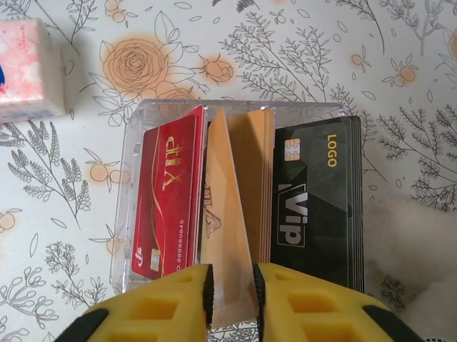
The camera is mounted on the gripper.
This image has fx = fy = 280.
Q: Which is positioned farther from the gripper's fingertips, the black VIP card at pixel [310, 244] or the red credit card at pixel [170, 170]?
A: The red credit card.
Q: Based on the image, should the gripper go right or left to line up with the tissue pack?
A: Left.
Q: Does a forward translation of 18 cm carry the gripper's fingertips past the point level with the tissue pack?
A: Yes.
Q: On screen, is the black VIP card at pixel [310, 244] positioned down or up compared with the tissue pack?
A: Down.
